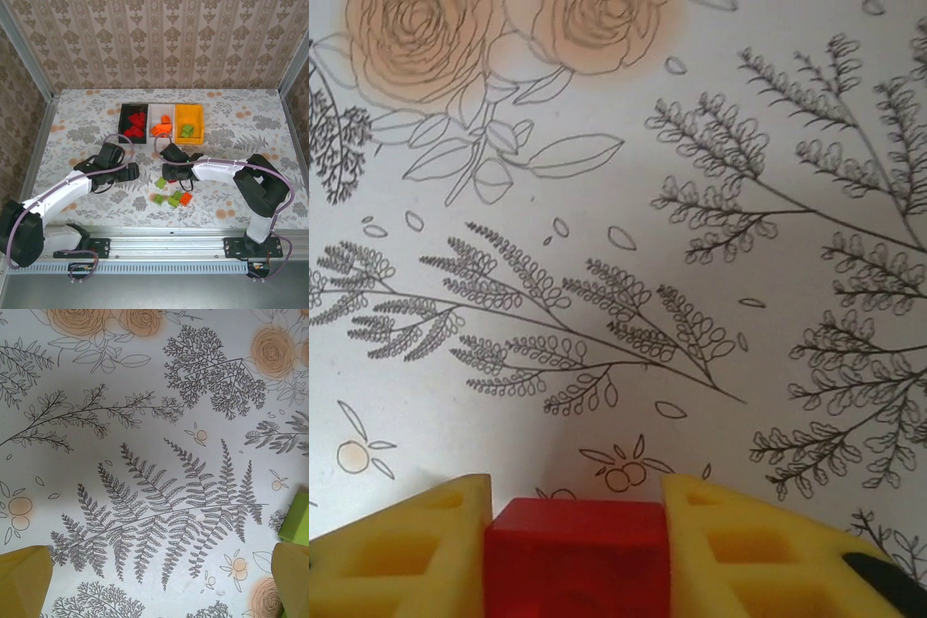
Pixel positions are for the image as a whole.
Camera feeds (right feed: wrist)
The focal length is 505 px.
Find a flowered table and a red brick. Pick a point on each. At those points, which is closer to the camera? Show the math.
Flowered table: pixel (538, 258), depth ≈ 10.9 cm
Red brick: pixel (577, 556), depth ≈ 8.3 cm
Comparison: 8.3 < 10.9
Answer: red brick
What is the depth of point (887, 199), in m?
0.095
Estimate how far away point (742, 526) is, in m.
0.072
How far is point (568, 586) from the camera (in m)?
0.083
